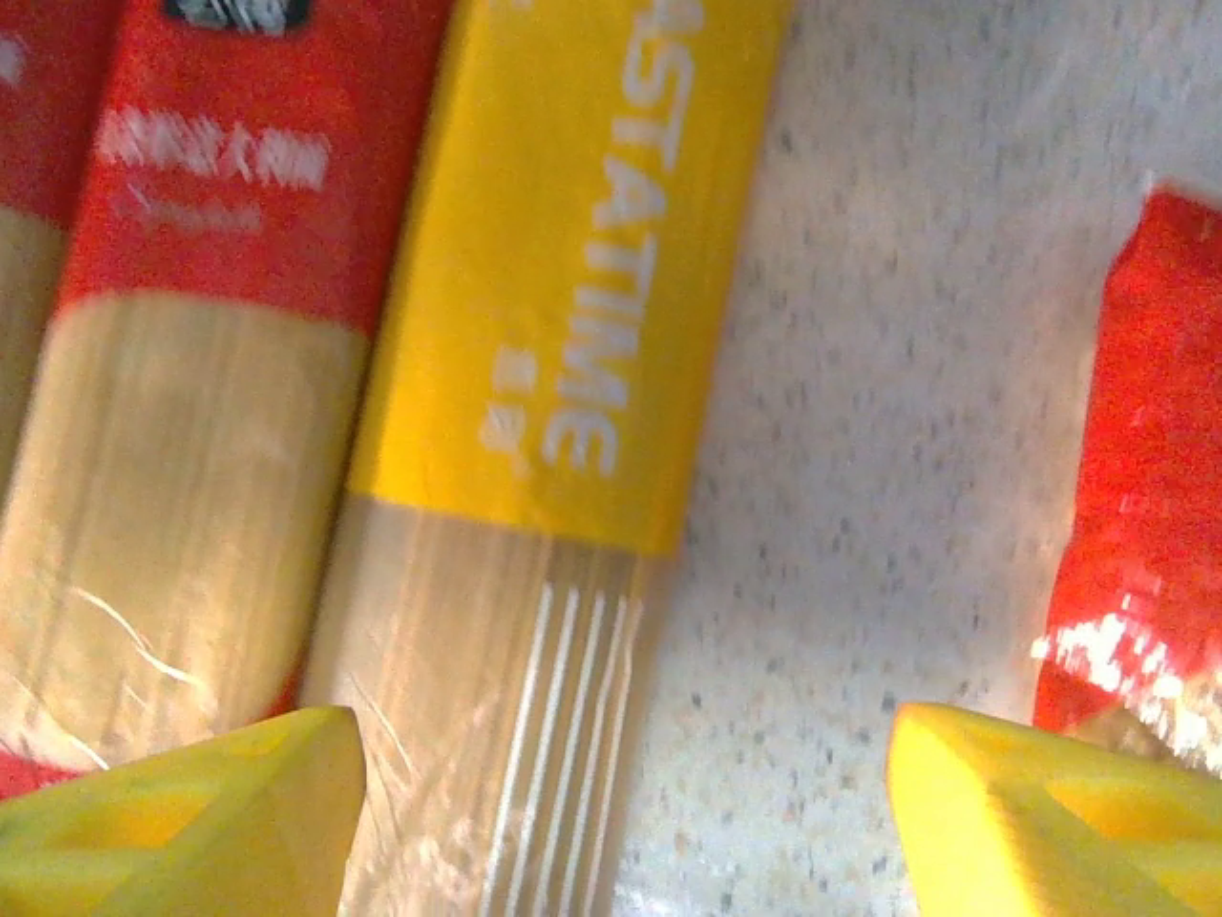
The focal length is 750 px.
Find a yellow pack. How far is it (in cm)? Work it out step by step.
Position in the image: (562, 287)
Edges: (411, 214), (730, 281)
Span in pixels = √((730 − 411)² + (281 − 214)²) = 326 px
Actual span ≈ 7.7 cm
Distance from the camera = focal length × actual span / span in pixels = 750 × 7.7 / 326 = 17.7 cm
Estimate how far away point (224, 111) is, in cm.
17.4
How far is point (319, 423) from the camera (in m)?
0.171
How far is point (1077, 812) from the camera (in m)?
0.069
